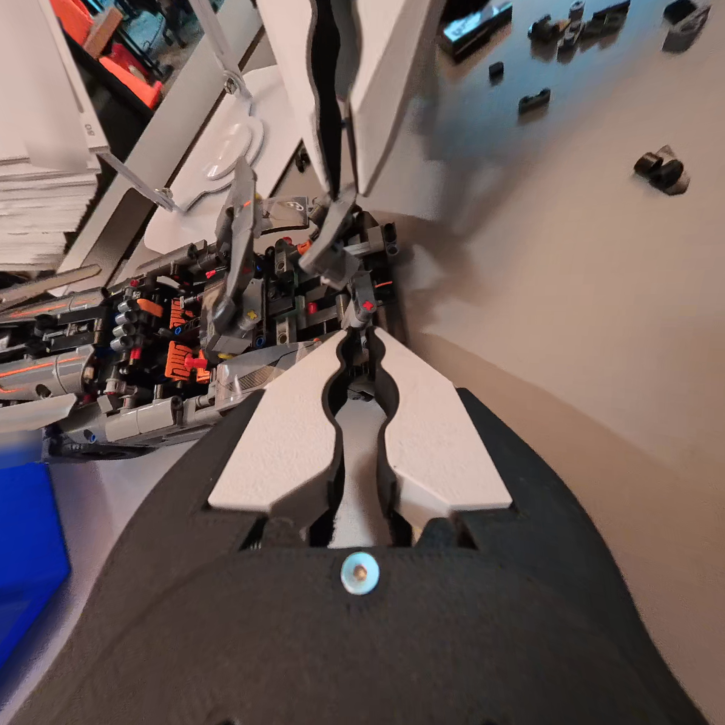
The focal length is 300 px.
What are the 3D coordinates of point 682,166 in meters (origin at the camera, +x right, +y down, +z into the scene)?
(0.131, -0.080, 0.125)

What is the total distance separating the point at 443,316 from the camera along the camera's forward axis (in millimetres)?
157

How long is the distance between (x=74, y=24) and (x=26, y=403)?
67.11 inches

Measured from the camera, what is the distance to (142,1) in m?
2.72

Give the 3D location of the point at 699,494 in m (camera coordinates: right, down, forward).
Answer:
(0.110, 0.043, 0.100)

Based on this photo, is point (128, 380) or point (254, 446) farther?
point (128, 380)

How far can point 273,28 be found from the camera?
0.10m

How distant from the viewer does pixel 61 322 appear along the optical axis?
0.18 metres

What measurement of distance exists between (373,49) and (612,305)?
12.7 cm

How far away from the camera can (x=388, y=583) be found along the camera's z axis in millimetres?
48

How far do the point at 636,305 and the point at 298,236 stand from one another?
200mm

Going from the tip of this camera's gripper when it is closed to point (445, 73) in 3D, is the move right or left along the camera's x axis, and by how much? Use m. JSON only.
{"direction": "right", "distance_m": 0.057}

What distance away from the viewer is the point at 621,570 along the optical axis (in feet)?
0.34

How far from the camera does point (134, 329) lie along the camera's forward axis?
175 millimetres

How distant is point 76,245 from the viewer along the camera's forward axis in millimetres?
420

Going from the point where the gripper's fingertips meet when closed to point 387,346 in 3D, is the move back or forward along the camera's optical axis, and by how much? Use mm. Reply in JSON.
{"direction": "back", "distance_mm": 37}

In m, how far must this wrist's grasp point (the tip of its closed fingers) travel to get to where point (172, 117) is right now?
0.47

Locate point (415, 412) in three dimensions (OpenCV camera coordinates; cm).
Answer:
(1.5, 1.4, 8.6)

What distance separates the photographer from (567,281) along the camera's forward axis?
0.14m

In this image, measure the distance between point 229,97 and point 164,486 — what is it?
43.2cm

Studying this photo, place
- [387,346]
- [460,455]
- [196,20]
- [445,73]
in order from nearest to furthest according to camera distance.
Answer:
[460,455]
[387,346]
[445,73]
[196,20]

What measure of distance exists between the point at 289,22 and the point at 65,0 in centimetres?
174.5

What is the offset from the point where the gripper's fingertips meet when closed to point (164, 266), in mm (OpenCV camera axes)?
(-128, -46, 44)

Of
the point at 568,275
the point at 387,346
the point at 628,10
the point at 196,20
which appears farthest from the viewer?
the point at 196,20

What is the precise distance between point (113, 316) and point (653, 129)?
295 mm

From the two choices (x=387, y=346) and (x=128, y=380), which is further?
(x=128, y=380)
